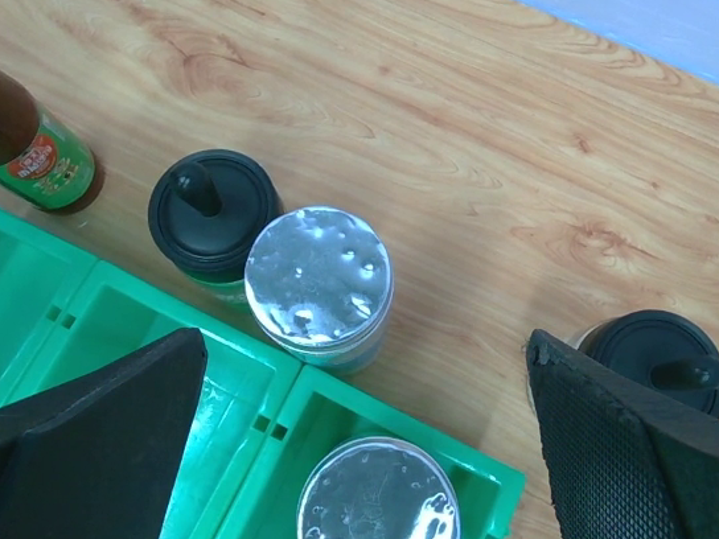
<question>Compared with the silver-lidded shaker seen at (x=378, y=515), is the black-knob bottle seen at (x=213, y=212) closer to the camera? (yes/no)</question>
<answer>no</answer>
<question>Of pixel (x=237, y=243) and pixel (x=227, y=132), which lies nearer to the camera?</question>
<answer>pixel (x=237, y=243)</answer>
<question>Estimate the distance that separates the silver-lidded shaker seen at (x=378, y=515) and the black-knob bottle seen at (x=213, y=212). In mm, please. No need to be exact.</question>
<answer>150 mm</answer>
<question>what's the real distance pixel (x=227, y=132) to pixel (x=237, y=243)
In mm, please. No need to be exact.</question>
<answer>163 mm</answer>
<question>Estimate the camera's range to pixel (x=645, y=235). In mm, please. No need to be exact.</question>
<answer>373 mm</answer>
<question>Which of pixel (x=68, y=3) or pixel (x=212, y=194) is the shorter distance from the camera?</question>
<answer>pixel (x=212, y=194)</answer>
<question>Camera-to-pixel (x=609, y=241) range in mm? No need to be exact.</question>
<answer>373 mm</answer>
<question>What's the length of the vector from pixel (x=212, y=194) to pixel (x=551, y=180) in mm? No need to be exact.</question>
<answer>239 mm</answer>
